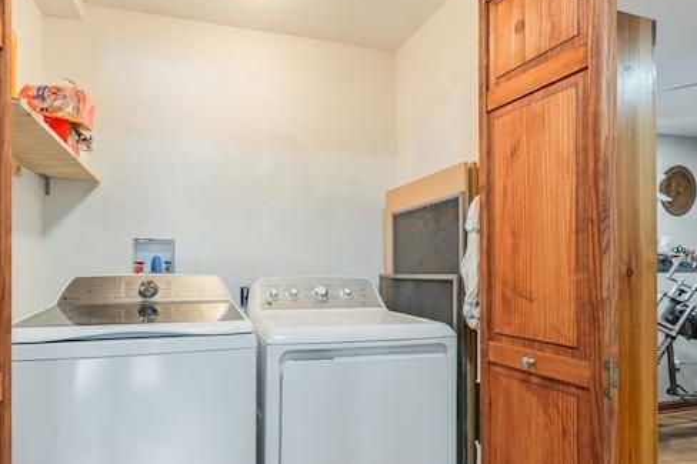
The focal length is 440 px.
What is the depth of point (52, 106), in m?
1.588
